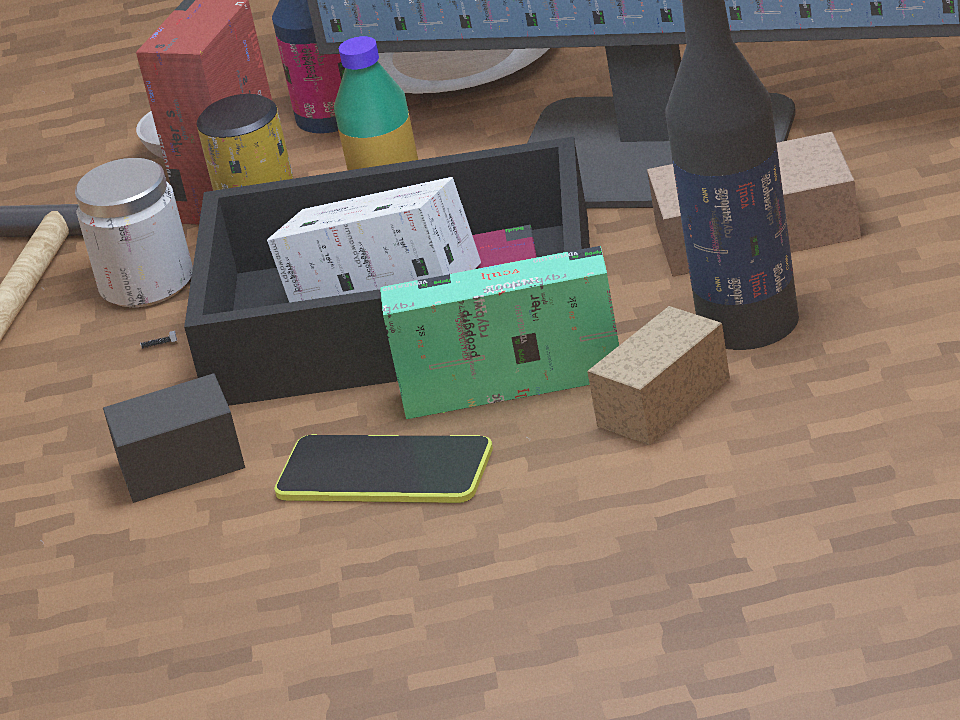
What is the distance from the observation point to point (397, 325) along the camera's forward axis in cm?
211.0

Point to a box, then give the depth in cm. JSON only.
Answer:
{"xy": [374, 242], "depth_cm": 220.5}

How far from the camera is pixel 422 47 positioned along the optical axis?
2.41 m

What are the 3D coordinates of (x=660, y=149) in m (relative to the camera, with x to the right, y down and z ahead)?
(0.149, -0.173, 2.404)

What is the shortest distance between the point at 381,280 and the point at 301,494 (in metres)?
0.21

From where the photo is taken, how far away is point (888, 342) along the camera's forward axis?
83.97 inches

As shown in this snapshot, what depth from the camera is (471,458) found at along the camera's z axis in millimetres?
2085

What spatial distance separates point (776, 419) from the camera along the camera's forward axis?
2.08 meters

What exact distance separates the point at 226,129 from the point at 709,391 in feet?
1.54

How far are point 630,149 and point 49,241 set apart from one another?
48.8cm

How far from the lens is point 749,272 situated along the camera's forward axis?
2119 millimetres

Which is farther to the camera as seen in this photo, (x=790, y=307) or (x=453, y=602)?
(x=790, y=307)

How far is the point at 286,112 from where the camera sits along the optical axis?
259.0 centimetres

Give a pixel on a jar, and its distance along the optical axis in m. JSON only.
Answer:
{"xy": [133, 232], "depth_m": 2.309}

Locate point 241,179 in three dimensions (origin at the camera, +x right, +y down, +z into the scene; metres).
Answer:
(-0.191, -0.145, 2.339)

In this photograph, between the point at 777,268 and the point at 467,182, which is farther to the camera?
the point at 467,182

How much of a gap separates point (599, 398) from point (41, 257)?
56.3cm

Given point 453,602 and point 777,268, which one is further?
point 777,268

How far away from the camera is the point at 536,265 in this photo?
212.4 cm
